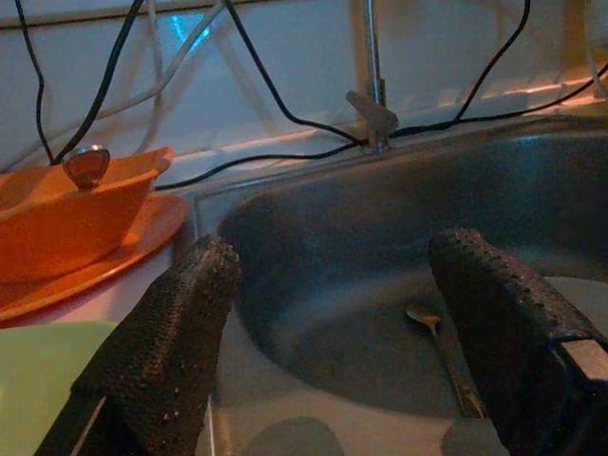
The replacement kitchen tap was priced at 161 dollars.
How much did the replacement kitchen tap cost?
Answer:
The replacement kitchen tap cost 161 dollars.
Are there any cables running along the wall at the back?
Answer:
Yes, there are
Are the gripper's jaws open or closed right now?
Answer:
Open
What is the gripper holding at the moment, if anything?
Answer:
Nothing
The small spoon at pixel column 420, row 315 — depth, in m?
Answer:
About 0.435 meters.
